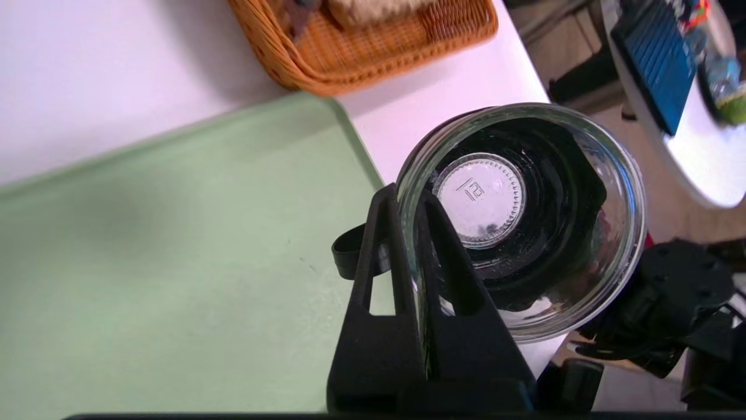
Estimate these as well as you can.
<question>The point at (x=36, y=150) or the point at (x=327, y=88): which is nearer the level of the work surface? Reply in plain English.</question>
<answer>The point at (x=36, y=150) is lower.</answer>
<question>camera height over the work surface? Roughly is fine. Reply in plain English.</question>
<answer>The camera is at 324 millimeters.</answer>
